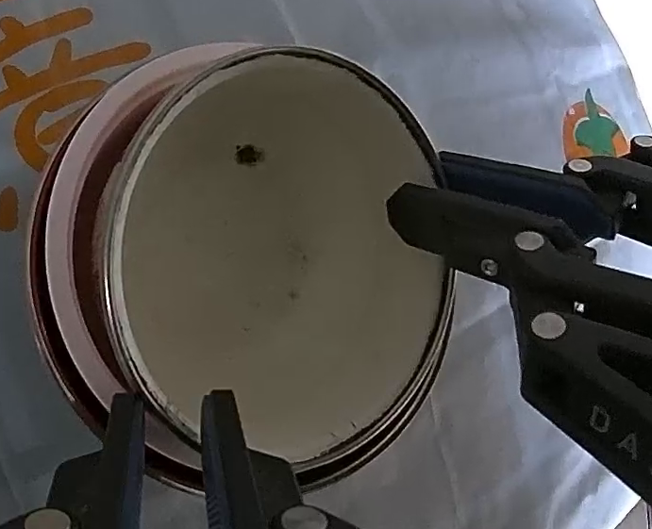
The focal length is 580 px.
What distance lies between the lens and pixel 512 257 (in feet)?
0.43

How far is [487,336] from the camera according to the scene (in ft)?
0.89

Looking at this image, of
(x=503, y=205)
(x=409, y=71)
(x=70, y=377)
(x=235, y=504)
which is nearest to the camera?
(x=235, y=504)

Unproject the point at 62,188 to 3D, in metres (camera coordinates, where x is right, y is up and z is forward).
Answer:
(-0.060, 0.018, 0.122)

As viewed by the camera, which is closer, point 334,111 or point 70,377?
point 70,377

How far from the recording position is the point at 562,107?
1.099ft

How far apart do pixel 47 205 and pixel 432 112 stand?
7.95 inches

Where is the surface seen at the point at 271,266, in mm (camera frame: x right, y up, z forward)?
(-17, -1, 178)

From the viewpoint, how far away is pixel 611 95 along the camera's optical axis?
373 millimetres

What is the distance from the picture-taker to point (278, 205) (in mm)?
179

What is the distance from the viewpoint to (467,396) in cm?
26.1

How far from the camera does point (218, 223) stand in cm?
17.0

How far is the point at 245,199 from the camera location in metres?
0.17

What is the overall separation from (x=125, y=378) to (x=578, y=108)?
332 millimetres

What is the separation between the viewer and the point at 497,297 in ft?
0.91

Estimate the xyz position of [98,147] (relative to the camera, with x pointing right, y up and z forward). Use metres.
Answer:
(-0.053, 0.028, 0.128)

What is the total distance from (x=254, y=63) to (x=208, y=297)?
0.07 meters

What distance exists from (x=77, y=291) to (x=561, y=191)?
12.5 cm

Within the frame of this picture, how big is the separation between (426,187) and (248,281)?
6.0 centimetres

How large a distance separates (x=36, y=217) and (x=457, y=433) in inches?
8.11

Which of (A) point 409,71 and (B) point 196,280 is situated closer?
(B) point 196,280

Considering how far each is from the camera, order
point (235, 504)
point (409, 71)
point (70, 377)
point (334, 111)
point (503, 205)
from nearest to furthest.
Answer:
1. point (235, 504)
2. point (70, 377)
3. point (503, 205)
4. point (334, 111)
5. point (409, 71)

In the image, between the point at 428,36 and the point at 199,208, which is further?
the point at 428,36
